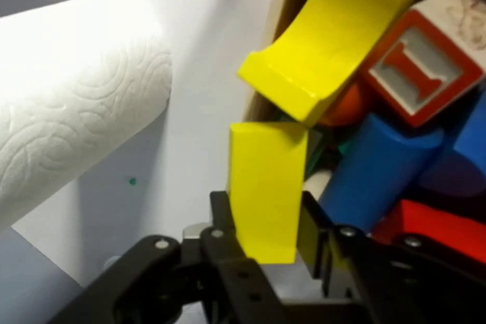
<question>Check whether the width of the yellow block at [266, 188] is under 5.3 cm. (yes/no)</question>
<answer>yes</answer>
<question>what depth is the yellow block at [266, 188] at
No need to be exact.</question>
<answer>16 cm</answer>
